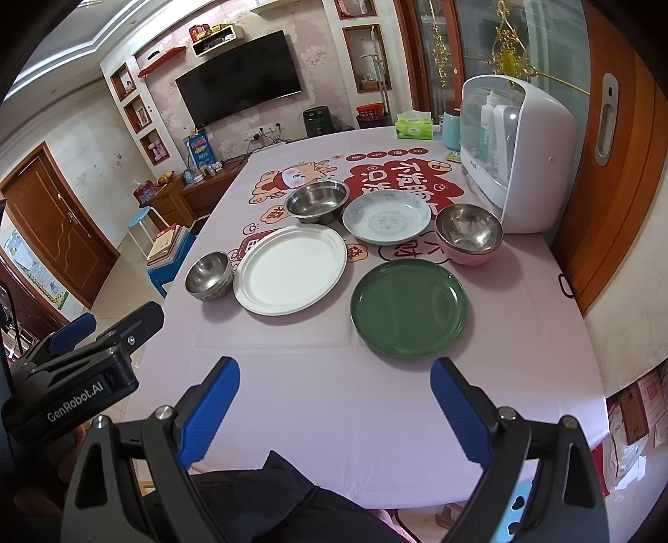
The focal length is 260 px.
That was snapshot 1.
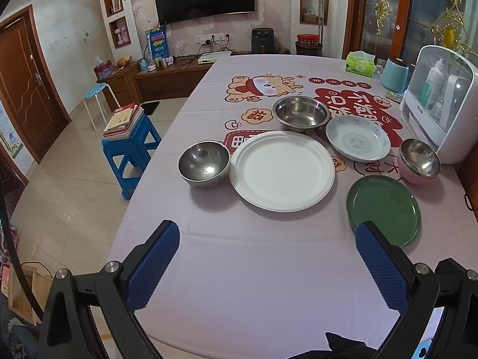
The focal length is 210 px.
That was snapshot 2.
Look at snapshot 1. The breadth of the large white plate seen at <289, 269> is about 229mm.
